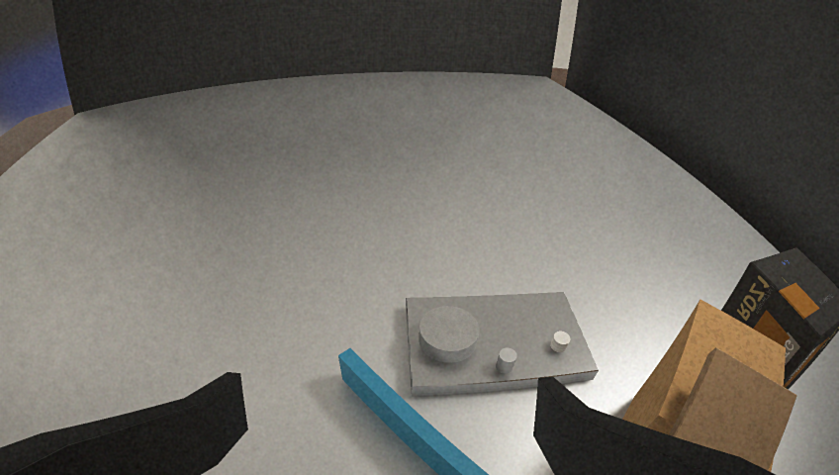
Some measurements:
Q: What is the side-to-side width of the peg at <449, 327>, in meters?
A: 0.034
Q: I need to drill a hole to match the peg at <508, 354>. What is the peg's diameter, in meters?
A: 0.010
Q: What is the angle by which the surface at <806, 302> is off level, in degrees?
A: 0
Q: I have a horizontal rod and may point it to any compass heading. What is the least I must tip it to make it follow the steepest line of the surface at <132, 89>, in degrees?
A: 90
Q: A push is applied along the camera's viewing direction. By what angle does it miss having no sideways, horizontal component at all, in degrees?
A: 54
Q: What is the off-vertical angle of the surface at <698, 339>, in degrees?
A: 90
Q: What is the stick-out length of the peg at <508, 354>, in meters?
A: 0.011
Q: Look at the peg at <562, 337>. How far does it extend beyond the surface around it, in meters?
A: 0.008
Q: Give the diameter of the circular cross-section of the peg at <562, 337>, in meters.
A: 0.010
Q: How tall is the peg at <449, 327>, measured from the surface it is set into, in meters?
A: 0.011
